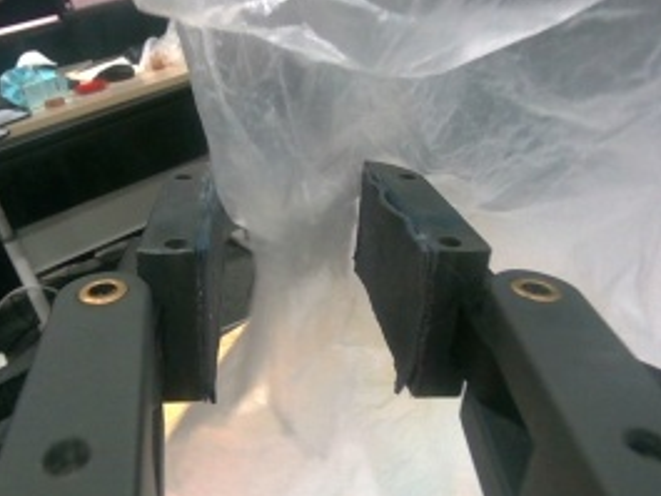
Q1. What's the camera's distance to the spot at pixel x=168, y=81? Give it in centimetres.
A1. 111.0 cm from the camera.

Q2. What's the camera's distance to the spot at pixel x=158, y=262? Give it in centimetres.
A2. 7.8 cm from the camera.

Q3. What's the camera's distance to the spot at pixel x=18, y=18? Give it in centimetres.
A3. 124.3 cm from the camera.

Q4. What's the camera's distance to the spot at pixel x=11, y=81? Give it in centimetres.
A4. 109.1 cm from the camera.

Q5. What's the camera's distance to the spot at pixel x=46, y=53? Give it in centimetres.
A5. 132.5 cm from the camera.

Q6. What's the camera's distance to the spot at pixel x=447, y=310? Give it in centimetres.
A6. 8.7 cm from the camera.

